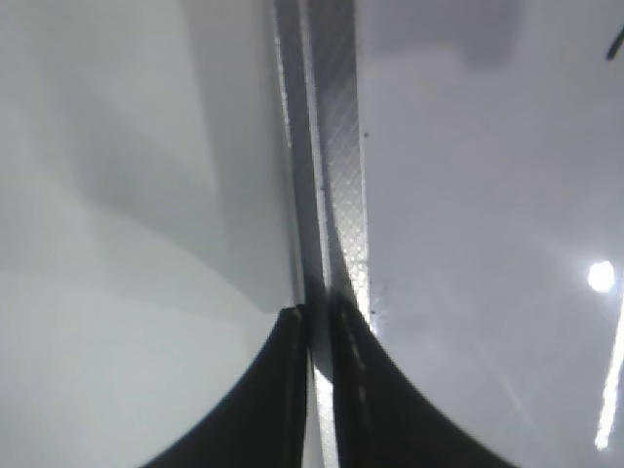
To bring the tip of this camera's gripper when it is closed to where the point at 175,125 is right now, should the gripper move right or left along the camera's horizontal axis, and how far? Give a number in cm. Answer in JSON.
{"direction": "left", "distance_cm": 4.0}

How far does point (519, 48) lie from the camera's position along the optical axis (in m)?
0.148

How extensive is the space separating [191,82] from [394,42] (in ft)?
0.193

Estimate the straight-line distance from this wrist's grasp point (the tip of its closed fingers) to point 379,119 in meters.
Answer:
0.074

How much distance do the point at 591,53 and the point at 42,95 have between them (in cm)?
16.1

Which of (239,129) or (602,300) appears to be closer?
(239,129)

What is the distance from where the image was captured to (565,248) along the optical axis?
183 millimetres

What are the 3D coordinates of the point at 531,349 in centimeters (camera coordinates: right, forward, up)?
(9.1, 20.0, -5.4)

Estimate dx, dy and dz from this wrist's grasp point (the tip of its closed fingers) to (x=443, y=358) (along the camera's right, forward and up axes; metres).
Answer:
(0.050, 0.073, -0.021)

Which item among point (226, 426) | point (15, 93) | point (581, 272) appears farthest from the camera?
point (581, 272)

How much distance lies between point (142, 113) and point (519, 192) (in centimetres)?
12.6

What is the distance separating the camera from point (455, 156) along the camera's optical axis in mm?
159

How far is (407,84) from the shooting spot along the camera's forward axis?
0.476 feet

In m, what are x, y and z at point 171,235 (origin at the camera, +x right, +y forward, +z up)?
(-0.042, 0.144, -0.005)

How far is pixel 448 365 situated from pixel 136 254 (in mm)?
128

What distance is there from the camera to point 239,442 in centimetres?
6.7

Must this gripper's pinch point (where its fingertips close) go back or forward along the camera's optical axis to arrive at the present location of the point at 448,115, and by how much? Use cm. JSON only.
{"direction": "forward", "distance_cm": 3.2}

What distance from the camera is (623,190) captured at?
0.574 feet

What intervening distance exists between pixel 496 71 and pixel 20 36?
0.434ft

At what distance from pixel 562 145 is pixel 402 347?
0.092 metres

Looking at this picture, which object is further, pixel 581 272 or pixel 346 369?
pixel 581 272

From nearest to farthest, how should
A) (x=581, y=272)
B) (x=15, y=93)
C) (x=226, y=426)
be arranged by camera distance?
(x=226, y=426), (x=15, y=93), (x=581, y=272)

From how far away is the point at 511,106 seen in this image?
15.5 centimetres

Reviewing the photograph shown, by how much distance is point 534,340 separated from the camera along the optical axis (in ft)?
0.652

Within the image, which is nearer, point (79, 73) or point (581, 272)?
point (79, 73)

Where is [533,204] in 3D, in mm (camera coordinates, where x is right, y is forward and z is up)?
(79, 172, 5)

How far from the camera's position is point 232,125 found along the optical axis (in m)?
0.134
